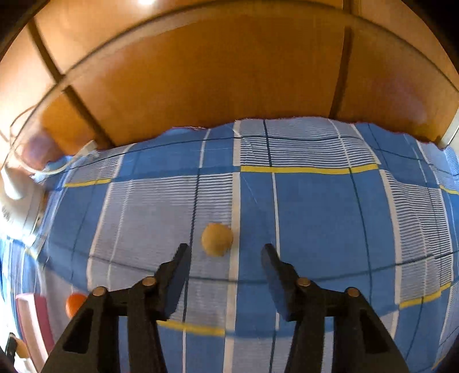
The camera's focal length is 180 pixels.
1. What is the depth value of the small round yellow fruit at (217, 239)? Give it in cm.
13.7 cm
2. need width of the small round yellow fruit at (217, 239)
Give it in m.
0.027 m
